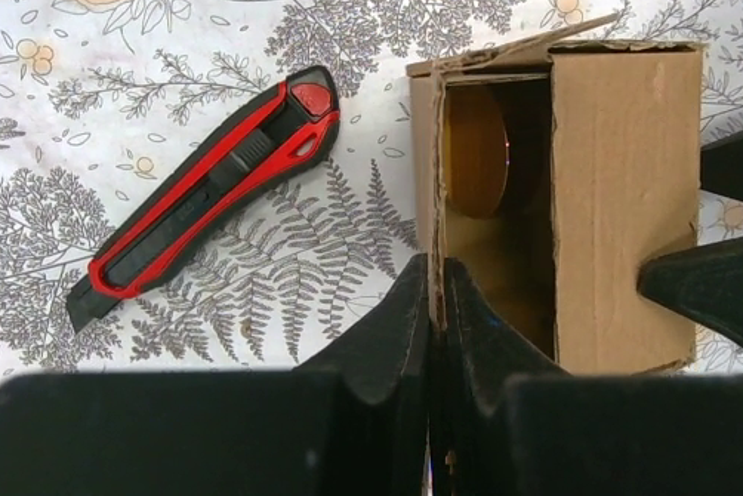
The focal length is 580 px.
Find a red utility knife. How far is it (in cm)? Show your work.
Pixel: (207, 202)
Opposite edges: (66, 302), (335, 91)
Span in the image = sqrt((335 - 66)**2 + (302 - 91)**2) = 342 px
Actual span ~ 16.1 cm
Depth = focal length * actual span / span in the image = 580 * 16.1 / 342 = 27.3 cm
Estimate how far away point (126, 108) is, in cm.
26.8
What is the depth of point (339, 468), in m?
0.034
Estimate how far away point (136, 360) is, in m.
0.290
